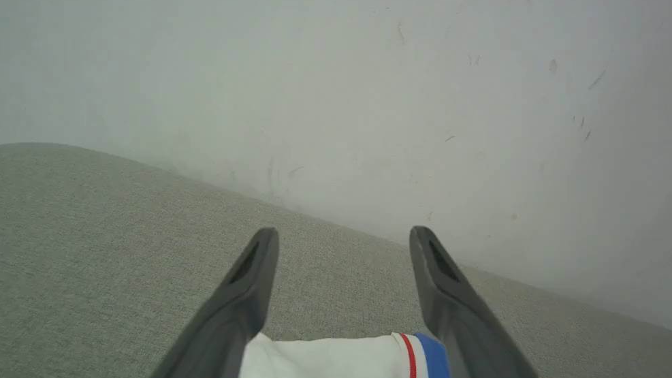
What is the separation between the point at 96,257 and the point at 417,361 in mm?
247

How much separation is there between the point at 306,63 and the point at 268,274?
40.8cm

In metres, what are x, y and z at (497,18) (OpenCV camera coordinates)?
(0.198, -0.211, 0.398)

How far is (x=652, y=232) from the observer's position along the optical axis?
0.493 meters

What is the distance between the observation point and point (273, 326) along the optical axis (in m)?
0.241

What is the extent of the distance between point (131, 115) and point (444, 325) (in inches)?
22.53

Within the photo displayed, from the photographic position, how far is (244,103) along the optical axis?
0.489m

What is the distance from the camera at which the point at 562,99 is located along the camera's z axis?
1.399 feet

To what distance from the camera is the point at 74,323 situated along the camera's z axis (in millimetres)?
205

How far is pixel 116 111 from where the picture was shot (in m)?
0.518

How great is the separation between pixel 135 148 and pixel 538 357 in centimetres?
59.9

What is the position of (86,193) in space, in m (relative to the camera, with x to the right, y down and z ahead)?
(-0.235, 0.004, 0.323)

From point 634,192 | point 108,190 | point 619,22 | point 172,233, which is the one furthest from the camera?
point 634,192

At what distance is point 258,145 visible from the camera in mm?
515

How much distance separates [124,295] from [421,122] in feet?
1.277

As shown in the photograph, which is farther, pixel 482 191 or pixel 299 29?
pixel 482 191

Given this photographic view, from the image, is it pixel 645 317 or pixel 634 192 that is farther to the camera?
pixel 645 317

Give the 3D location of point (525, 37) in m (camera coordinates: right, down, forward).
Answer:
(0.236, -0.190, 0.402)

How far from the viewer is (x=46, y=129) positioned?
54.6 cm

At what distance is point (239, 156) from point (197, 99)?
10.0cm

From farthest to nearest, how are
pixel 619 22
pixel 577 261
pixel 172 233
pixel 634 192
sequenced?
pixel 577 261 > pixel 634 192 > pixel 619 22 > pixel 172 233

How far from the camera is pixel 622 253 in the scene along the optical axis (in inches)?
20.34

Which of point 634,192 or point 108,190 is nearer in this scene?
point 108,190
